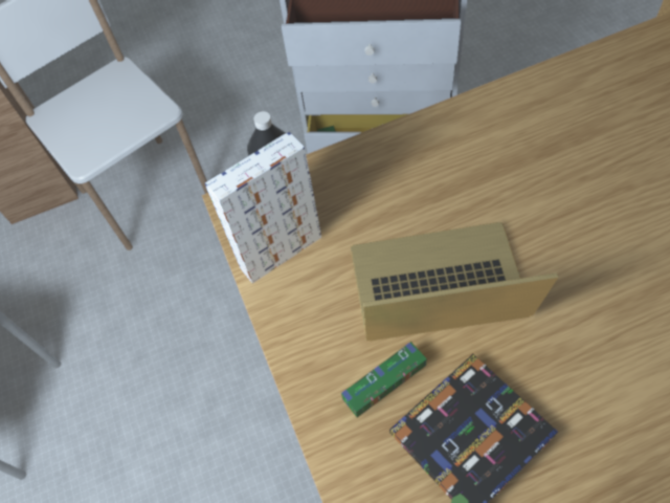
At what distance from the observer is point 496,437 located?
3.693ft

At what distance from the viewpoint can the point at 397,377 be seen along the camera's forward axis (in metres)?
1.19

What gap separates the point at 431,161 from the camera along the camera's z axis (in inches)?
58.35

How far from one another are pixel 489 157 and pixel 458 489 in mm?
737

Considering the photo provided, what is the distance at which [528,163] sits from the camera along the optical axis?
1456mm

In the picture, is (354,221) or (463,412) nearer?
(463,412)

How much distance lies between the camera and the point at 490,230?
4.466ft

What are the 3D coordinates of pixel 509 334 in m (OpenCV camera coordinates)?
(0.334, 0.160, 1.250)

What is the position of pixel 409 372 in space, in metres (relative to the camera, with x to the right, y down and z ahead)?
(0.138, 0.223, 1.193)

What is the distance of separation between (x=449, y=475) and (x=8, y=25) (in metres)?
1.88

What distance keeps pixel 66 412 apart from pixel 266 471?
28.60 inches

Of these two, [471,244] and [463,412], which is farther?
[471,244]

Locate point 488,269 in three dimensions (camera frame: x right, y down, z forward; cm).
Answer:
(30.9, 3.7, 131.2)

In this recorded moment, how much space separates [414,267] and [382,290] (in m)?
0.08

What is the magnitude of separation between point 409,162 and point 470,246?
26.3 centimetres

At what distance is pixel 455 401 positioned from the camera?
1163 millimetres

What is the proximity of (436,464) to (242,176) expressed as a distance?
59.8 centimetres

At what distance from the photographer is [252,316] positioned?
1.31 metres

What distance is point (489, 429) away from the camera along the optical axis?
1.13m

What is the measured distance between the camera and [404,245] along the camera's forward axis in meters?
1.36
